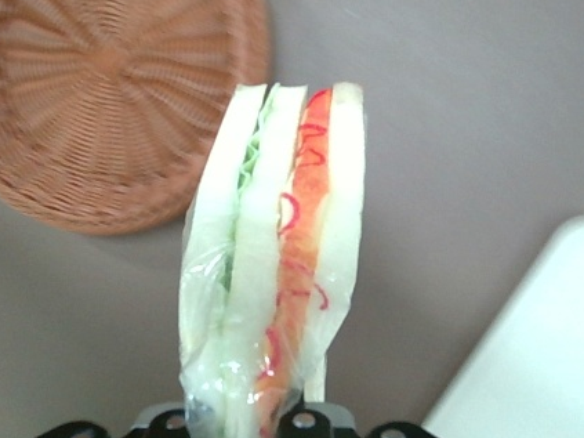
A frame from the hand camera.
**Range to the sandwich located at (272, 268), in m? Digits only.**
0.146

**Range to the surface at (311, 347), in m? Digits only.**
0.137

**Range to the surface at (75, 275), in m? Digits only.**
0.519

